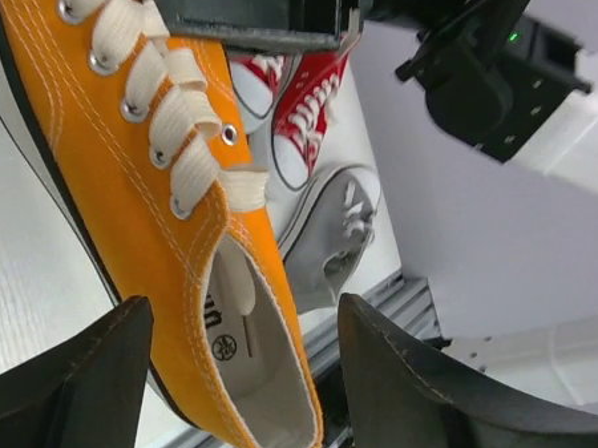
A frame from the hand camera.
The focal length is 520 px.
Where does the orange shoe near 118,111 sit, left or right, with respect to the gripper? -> Left
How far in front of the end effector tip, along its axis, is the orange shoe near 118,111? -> Roughly 0.053 metres
